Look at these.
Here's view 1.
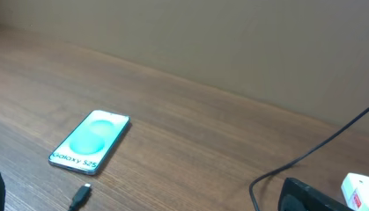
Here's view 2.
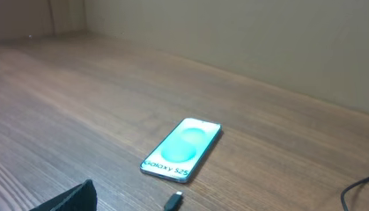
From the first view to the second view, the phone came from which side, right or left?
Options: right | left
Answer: left
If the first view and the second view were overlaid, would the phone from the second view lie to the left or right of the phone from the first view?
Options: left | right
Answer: right
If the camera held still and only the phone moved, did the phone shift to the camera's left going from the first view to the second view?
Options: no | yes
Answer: no
